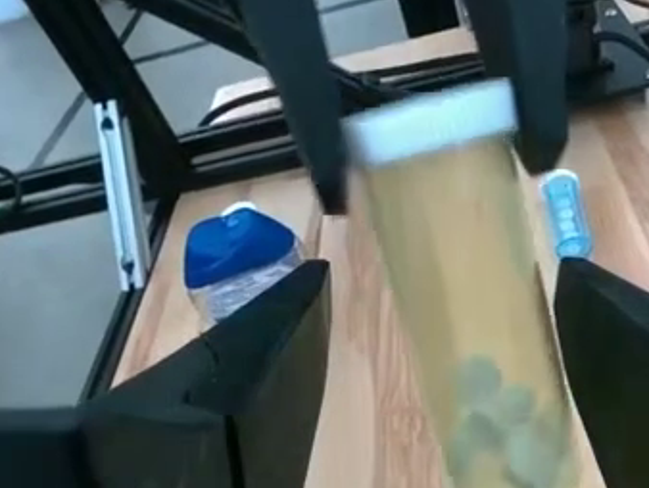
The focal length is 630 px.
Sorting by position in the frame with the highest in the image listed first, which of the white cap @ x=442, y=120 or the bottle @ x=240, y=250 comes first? the white cap
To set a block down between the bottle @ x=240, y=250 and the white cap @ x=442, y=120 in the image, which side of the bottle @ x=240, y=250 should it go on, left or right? right
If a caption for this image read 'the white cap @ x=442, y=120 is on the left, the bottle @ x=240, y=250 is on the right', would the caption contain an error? yes
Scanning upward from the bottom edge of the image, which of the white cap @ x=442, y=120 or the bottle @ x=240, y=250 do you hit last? the white cap
